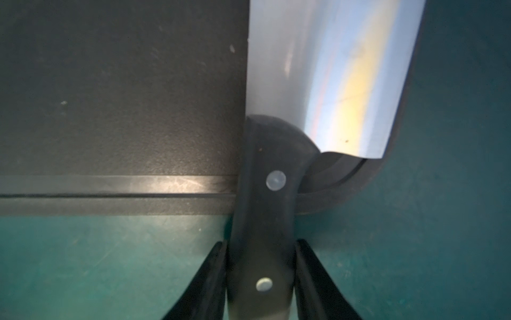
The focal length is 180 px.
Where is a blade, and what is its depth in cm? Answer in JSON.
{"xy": [345, 100], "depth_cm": 7.2}
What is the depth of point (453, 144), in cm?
9.0
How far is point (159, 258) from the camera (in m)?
0.100
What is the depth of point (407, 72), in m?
0.079
